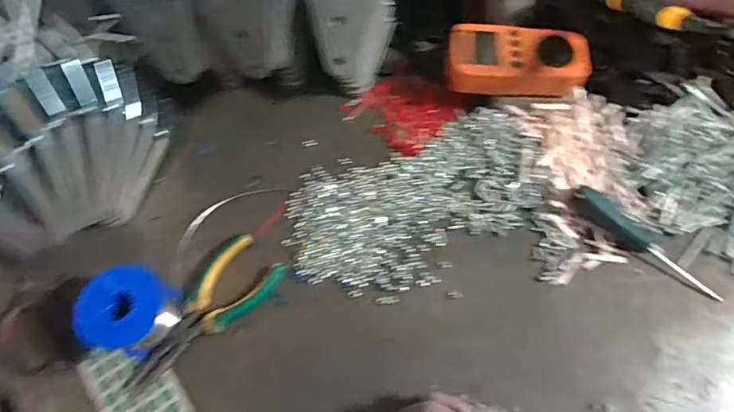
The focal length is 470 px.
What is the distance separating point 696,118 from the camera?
1.571ft

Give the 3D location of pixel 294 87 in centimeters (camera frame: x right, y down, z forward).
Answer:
(-8.2, -13.3, 52.8)

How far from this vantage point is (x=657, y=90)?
1.652 feet

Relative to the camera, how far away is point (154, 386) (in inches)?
15.65

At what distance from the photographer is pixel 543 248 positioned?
444 mm

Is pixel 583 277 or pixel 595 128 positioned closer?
pixel 583 277

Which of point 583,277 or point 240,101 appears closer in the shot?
point 583,277

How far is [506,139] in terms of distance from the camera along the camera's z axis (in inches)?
18.93

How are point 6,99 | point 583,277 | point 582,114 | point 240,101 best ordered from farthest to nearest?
point 240,101, point 582,114, point 583,277, point 6,99

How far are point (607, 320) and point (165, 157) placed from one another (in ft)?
1.495

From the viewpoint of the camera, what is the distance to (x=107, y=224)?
1.483ft

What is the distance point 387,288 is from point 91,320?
24.1 centimetres

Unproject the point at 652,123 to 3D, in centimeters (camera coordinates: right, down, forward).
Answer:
(29.0, -8.4, 47.7)

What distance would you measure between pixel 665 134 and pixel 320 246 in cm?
36.2

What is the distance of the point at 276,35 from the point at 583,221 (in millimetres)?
337

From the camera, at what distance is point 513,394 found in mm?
397

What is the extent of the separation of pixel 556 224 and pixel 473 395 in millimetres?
179

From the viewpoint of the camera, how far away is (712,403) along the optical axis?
39.4 centimetres

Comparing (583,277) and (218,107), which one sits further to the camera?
(218,107)

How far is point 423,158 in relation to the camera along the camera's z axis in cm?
48.4

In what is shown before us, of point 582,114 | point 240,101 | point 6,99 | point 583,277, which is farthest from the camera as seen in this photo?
point 240,101

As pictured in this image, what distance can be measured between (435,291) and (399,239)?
60 millimetres

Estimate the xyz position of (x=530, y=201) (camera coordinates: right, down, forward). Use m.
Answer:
(0.161, -0.004, 0.462)
